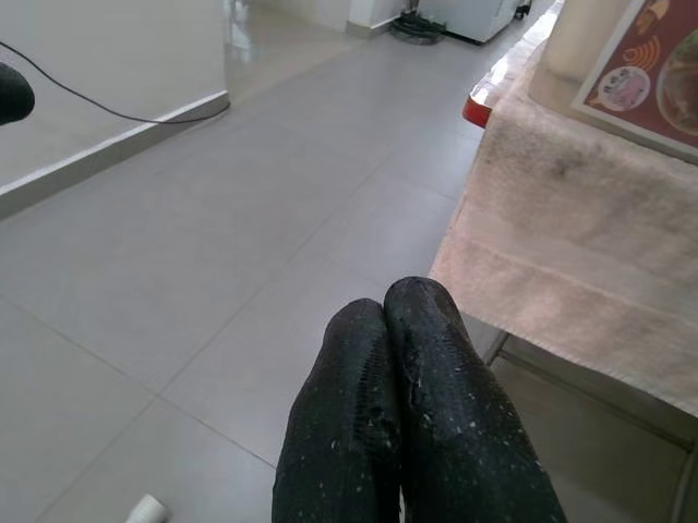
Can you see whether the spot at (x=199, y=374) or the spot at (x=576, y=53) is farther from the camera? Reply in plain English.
The spot at (x=199, y=374) is further away.

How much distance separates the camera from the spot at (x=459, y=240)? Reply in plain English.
About 0.475 m.

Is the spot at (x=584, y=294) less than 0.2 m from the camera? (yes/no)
No.

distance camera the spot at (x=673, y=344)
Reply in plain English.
About 0.377 m.

